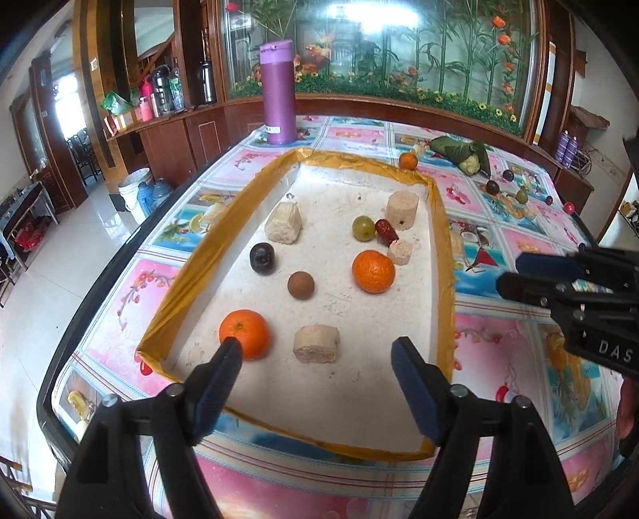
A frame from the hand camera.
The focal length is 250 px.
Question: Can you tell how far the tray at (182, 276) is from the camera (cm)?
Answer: 15.8 cm from the camera.

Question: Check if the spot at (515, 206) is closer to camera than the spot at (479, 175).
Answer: Yes

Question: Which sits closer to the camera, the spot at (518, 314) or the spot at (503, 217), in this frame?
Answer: the spot at (518, 314)

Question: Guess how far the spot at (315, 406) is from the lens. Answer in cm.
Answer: About 14.1 cm.

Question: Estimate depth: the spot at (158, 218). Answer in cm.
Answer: 27.7 cm from the camera.

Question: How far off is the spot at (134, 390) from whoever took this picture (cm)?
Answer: Roughly 13.7 cm from the viewpoint.

